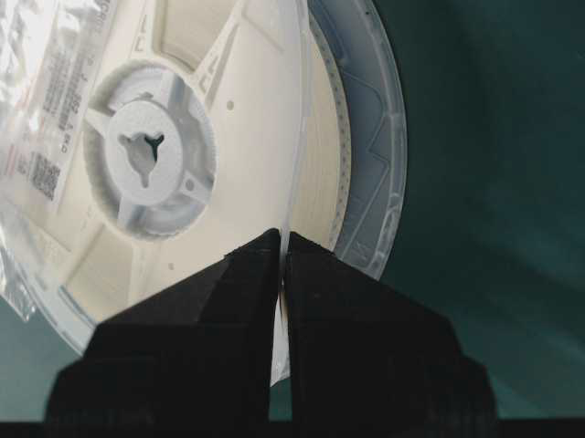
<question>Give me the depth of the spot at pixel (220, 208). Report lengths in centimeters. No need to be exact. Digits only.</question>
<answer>19</answer>
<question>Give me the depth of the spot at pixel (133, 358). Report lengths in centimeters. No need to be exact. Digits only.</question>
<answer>8</answer>
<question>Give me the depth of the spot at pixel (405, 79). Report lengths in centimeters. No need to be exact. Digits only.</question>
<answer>15</answer>
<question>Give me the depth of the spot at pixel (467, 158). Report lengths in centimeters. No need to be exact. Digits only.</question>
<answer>15</answer>
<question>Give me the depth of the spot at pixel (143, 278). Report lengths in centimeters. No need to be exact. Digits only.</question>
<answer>21</answer>
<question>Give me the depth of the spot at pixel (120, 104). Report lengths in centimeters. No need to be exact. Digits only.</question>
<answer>21</answer>
